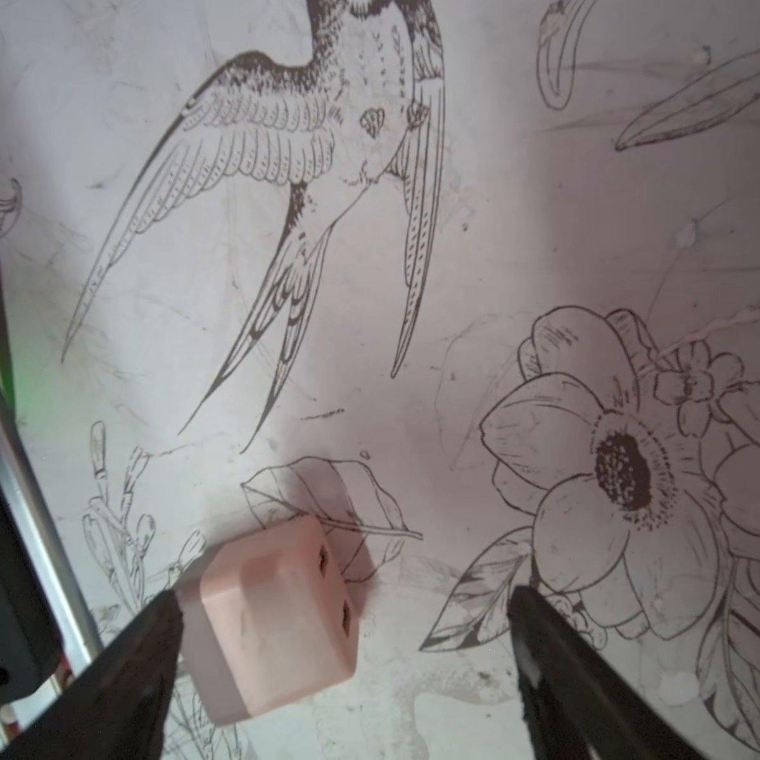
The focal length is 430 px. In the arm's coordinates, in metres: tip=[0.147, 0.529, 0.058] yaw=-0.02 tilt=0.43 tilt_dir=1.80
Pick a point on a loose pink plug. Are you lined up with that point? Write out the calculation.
Loose pink plug: pixel (275, 633)
Where the gripper would land: (364, 533)
Gap right in the picture: about -0.023 m
Gap up in the picture: about -0.016 m
Picture right, in the arm's axes = (cos(yaw), sin(yaw)) = (cos(-0.02), sin(-0.02)) = (1.000, -0.020)
Picture up, in the arm's axes = (-sin(yaw), cos(yaw)) = (0.020, 1.000)
Move = gap right * picture right + gap up * picture up = -0.023 * (1.000, -0.020) + (-0.016) * (0.020, 1.000) = (-0.023, -0.016) m
Goal = tip + move = (0.147, 0.529) + (-0.023, -0.016) = (0.124, 0.513) m
Length of the move = sqrt((-0.023)^2 + (-0.016)^2) = 0.028 m
Lined up (within 0.02 m)? 0.028 >= 0.02, so no
